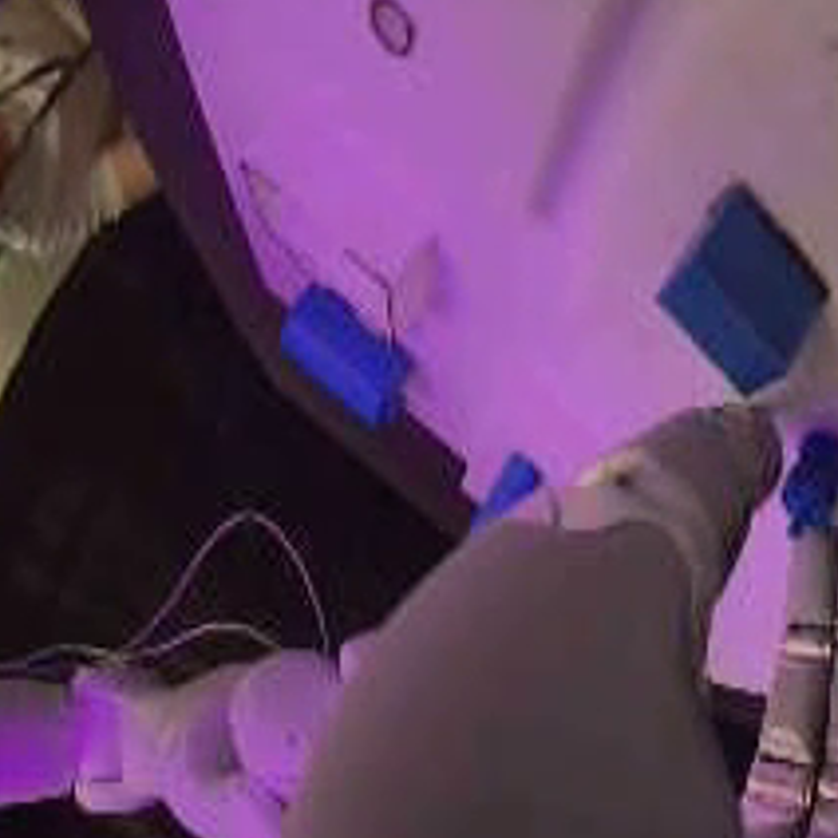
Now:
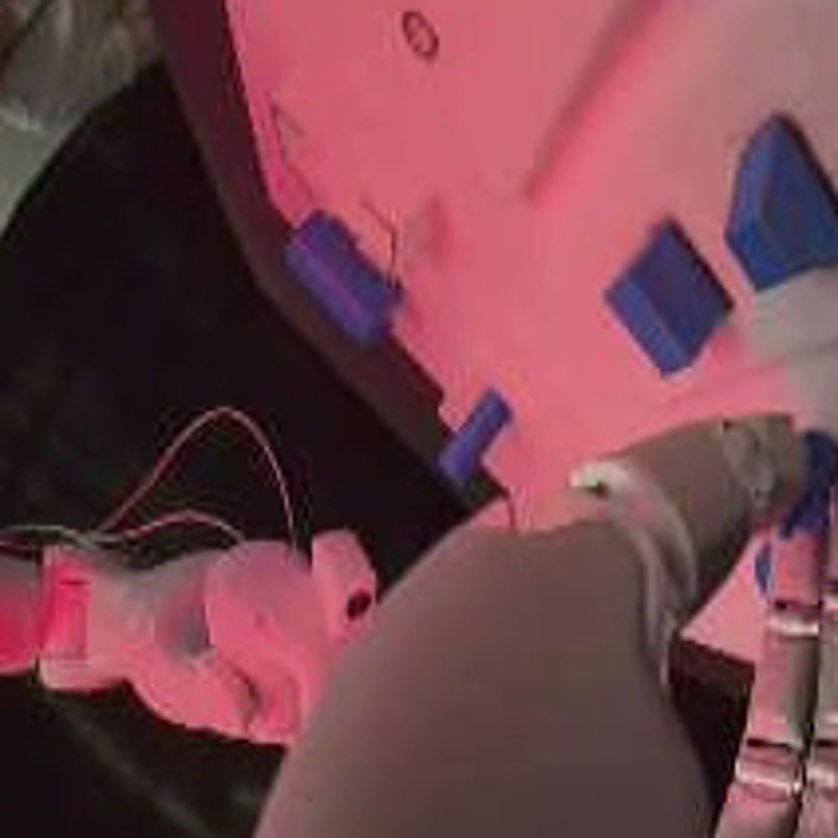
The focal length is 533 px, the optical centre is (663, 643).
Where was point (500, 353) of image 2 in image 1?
[525, 408]
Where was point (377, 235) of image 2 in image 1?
[371, 293]
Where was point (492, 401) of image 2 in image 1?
[519, 465]
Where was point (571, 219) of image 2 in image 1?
[598, 222]
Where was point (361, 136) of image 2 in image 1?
[341, 179]
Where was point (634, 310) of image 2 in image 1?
[699, 312]
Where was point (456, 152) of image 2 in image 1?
[450, 169]
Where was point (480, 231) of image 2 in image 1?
[488, 265]
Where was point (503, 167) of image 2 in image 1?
[509, 170]
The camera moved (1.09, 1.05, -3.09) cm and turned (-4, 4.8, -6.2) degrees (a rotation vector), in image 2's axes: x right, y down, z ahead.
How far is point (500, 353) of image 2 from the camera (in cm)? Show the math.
In image 1: (525, 408)
Lens distortion: too large to triangulate
Depth ~ 21.5 cm
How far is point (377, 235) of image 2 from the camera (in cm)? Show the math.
In image 1: (371, 293)
Lens distortion: too large to triangulate
Depth ~ 15.7 cm
